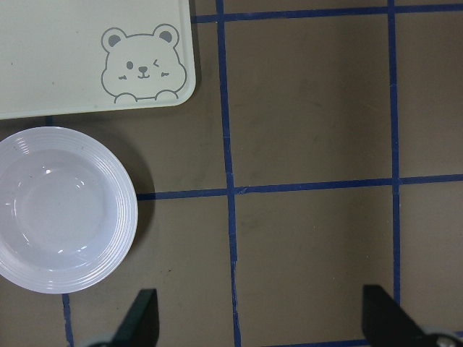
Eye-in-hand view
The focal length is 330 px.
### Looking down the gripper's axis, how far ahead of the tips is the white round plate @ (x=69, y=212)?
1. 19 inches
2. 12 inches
2.

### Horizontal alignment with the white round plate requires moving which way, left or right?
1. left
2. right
1.

